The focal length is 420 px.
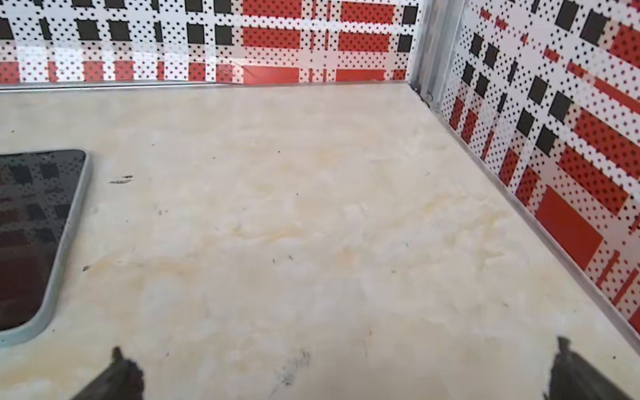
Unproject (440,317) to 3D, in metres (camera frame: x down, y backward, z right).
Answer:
(0.065, -0.255, 0.073)

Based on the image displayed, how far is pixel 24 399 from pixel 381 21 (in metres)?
0.453

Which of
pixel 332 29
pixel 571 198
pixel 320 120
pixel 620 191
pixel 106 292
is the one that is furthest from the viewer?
pixel 332 29

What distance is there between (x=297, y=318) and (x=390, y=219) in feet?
0.351

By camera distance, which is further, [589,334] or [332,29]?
[332,29]

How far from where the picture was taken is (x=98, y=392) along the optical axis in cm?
8.8

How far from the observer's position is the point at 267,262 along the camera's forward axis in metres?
0.275

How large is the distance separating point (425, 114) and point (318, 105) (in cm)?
11.6

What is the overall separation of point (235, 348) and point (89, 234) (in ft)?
0.416

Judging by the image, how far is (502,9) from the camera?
405 mm

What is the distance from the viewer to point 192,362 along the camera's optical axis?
0.737 ft

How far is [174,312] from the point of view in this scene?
0.244 meters

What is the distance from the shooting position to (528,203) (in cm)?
40.8

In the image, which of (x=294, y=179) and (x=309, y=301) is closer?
(x=309, y=301)

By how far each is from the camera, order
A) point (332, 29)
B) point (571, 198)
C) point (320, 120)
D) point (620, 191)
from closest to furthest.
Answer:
1. point (620, 191)
2. point (571, 198)
3. point (320, 120)
4. point (332, 29)

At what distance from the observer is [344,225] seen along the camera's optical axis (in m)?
0.305

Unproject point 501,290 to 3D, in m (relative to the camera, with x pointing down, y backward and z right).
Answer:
(0.054, -0.273, 0.119)

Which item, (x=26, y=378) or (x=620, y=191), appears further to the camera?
(x=620, y=191)

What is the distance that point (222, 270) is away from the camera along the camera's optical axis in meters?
0.268

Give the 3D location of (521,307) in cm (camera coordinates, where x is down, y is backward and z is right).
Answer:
(6.3, -26.4, 12.8)

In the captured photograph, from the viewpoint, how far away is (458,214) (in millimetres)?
324

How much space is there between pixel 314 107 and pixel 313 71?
0.100 meters

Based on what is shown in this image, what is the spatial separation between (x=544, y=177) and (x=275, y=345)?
29.3cm
